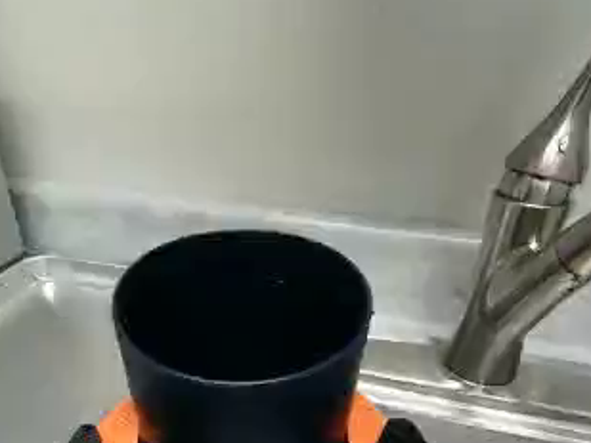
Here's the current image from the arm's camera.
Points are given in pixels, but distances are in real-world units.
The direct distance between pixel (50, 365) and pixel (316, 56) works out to 35.5 cm.
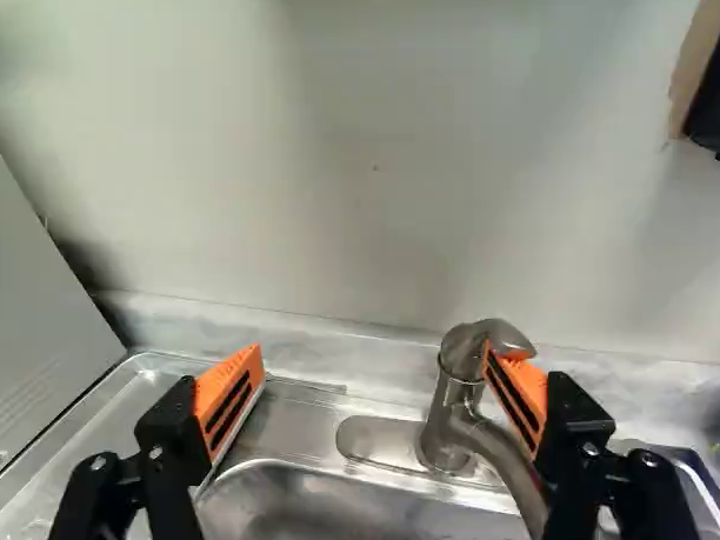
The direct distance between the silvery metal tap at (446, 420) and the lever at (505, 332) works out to 14.0 cm.
